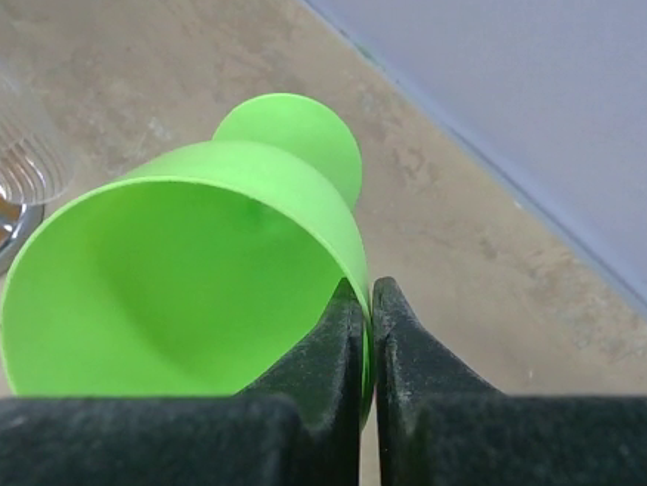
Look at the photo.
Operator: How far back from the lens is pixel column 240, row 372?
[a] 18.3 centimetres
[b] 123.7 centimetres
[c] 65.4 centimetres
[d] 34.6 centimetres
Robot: [a] 18.3 centimetres
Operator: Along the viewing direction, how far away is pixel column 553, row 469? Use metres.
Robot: 0.031 metres.
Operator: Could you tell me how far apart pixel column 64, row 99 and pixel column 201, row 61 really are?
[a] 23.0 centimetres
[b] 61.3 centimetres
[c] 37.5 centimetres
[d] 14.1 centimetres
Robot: [d] 14.1 centimetres
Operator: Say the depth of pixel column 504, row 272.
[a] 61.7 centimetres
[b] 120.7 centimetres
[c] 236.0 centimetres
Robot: [a] 61.7 centimetres
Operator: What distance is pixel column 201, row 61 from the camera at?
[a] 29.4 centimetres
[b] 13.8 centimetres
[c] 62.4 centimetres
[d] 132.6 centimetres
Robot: [c] 62.4 centimetres
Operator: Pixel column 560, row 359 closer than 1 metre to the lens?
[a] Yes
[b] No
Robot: [a] Yes
